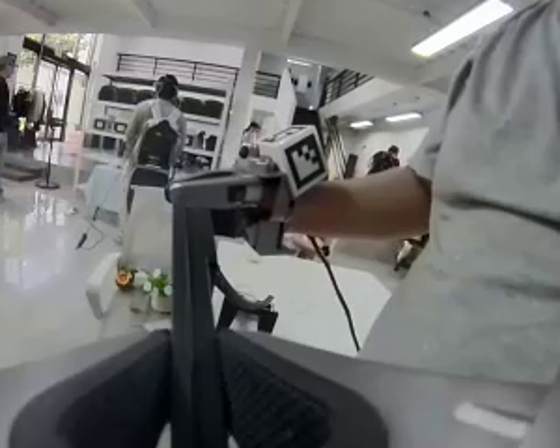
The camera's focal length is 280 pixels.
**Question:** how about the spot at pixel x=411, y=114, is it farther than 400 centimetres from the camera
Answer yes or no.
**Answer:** Yes

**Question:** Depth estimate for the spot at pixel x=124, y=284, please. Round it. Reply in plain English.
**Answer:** The z-distance from the camera to the spot at pixel x=124, y=284 is 106 centimetres.

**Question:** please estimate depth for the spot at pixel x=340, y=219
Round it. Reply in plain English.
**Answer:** The camera is separated from the spot at pixel x=340, y=219 by 42 centimetres.

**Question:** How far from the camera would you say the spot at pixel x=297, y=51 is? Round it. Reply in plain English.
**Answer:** The spot at pixel x=297, y=51 appears at a camera distance of 359 centimetres.

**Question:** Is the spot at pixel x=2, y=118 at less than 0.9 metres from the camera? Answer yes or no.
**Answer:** No

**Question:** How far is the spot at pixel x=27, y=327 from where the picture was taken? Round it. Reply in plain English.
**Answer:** The spot at pixel x=27, y=327 is at a depth of 111 centimetres.

